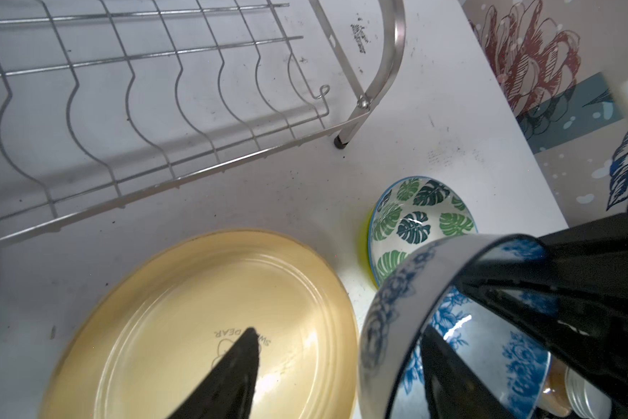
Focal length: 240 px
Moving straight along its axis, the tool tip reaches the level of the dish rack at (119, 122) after 6.4 inches.
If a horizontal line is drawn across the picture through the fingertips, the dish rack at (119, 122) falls above it.
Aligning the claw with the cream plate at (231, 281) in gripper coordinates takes 3.4 inches left and 2.3 inches down.
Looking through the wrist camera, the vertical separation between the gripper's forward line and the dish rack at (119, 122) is 1.9 inches up.
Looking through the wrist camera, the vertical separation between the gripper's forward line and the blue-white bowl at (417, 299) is 0.9 inches up.
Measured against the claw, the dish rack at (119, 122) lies left.
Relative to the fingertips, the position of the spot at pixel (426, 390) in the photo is lower.
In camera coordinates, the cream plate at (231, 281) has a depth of 7.8 inches.
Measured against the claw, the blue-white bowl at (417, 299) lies right.
